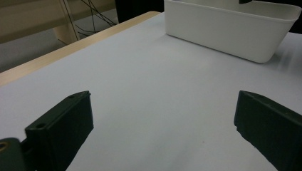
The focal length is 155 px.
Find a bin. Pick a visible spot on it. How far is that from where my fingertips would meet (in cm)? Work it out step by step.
Where the fingertips would meet: at (164, 94), depth ≈ 11.2 cm
Bin: at (228, 29), depth ≈ 32.0 cm
Ahead = object depth - fingertip depth = 32.0 - 11.2 = 20.8 cm
Right of the fingertips ≈ 15.2 cm
Down from the fingertips ≈ -12.5 cm
Total distance = √(ahead² + right² + down²) = √(20.8² + 15.2² + (-12.5)²) = 28.6 cm
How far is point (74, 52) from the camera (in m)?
0.417
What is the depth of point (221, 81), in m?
0.296
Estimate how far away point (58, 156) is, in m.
0.063
